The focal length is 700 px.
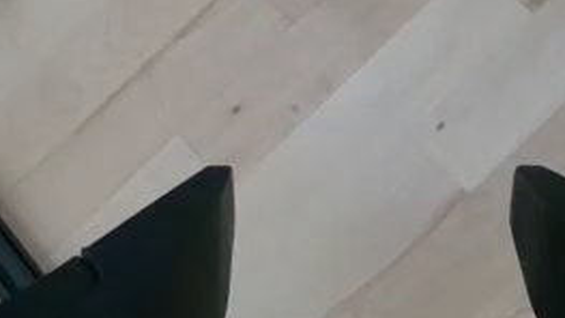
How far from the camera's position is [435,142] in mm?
385

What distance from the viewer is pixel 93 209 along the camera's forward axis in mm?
417

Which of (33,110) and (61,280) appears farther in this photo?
(33,110)

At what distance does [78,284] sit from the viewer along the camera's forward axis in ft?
0.230

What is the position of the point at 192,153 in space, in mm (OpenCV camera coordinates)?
(-52, -4, 410)

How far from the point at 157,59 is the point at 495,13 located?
0.200m

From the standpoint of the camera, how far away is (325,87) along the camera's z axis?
1.309ft

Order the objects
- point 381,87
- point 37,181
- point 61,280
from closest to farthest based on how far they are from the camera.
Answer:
1. point 61,280
2. point 381,87
3. point 37,181

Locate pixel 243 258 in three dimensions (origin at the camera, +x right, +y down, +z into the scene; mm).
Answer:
(-21, 55, 399)

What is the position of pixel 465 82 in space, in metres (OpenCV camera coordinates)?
(0.103, -0.043, 0.385)

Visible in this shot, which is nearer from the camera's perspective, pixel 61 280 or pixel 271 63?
pixel 61 280

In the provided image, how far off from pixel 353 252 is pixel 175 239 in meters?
0.315

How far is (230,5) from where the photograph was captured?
413 mm

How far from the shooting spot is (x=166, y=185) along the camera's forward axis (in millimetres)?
411

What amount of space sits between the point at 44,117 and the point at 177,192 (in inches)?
14.08

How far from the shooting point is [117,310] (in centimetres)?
6.5

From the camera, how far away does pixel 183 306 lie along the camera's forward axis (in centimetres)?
8.1

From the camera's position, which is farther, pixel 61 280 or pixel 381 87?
pixel 381 87

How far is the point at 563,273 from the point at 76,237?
0.366m

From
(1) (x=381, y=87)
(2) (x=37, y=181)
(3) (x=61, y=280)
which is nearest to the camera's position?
(3) (x=61, y=280)

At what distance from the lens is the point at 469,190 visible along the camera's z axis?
1.247 feet

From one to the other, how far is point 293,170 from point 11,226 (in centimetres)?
17.2

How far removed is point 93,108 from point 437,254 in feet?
0.715
